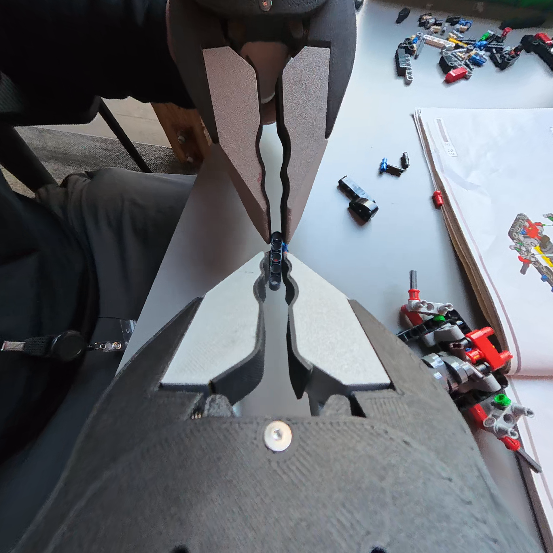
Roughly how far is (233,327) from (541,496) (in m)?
0.206

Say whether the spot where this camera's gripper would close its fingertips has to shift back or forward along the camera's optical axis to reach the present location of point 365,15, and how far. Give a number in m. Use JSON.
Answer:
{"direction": "forward", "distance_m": 0.162}

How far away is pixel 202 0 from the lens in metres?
0.105

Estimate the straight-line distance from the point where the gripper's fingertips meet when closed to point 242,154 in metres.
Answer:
0.062

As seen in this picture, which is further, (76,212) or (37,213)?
(76,212)

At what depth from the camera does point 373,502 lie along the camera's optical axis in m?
0.041

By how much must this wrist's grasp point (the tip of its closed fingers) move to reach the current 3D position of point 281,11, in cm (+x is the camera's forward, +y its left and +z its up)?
(-4.4, -0.3, 11.0)

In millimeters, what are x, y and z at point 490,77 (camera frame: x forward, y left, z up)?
(270, -249, 231)

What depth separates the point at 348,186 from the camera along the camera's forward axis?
20.9cm

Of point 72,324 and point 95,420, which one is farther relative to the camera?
point 72,324

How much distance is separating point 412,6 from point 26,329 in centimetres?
59.6

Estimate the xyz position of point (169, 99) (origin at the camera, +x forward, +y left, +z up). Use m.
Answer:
(0.253, 0.116, 0.193)

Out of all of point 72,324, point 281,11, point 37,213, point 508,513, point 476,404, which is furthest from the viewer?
point 37,213

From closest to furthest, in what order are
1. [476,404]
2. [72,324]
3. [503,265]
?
1. [476,404]
2. [503,265]
3. [72,324]

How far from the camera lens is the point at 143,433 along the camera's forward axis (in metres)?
0.053

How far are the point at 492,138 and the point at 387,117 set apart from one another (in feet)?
0.347

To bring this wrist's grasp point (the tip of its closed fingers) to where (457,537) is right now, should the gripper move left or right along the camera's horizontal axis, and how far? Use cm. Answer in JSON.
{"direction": "right", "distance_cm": 3.0}

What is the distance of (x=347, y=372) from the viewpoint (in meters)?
0.068

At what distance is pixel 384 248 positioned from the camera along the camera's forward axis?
19.5 centimetres

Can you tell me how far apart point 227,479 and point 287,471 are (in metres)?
0.011

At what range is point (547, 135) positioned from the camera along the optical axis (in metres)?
0.236

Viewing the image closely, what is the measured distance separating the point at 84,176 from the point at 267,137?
0.337 m

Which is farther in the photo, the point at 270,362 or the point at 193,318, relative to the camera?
the point at 270,362

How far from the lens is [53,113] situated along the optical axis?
272 mm

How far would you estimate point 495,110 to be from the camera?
9.84 inches

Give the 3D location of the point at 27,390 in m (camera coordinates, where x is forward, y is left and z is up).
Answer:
(0.205, 0.220, -0.101)

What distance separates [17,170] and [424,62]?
0.603 meters
